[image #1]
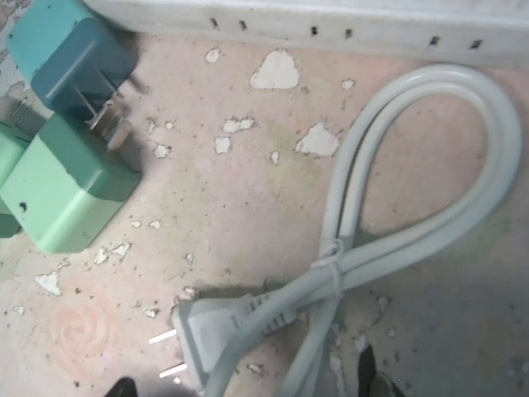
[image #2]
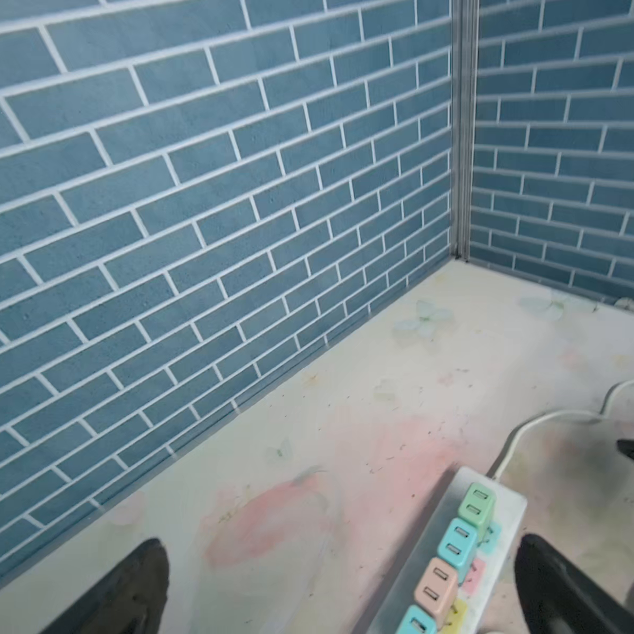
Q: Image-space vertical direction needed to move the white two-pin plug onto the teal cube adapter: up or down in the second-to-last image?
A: up
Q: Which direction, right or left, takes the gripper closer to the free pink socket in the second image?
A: right
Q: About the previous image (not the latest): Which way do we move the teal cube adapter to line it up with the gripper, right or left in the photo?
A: right
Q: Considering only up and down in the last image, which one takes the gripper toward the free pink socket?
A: down
